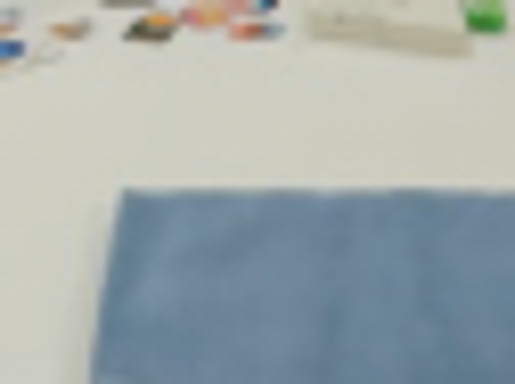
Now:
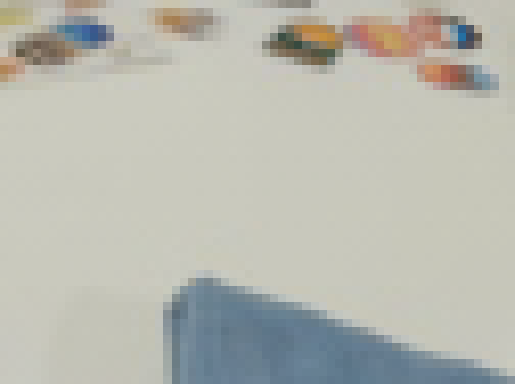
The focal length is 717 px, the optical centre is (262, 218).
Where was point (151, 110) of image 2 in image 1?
[54, 88]
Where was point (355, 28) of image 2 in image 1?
[186, 12]
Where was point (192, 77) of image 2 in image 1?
[78, 64]
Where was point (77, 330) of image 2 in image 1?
[24, 206]
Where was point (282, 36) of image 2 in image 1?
[135, 28]
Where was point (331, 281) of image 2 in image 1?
[165, 159]
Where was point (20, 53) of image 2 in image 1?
out of view
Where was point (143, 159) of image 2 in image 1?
[52, 116]
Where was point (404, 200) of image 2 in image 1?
[212, 110]
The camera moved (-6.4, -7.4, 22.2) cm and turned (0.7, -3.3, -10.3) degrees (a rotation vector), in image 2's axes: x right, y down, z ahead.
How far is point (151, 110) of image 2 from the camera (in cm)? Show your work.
Same point in image 1: (54, 88)
Lens distortion: too large to triangulate
Depth by eye ≈ 39.0 cm
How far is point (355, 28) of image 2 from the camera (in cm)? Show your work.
Same point in image 1: (186, 12)
Lens distortion: too large to triangulate
Depth by eye ≈ 49.0 cm
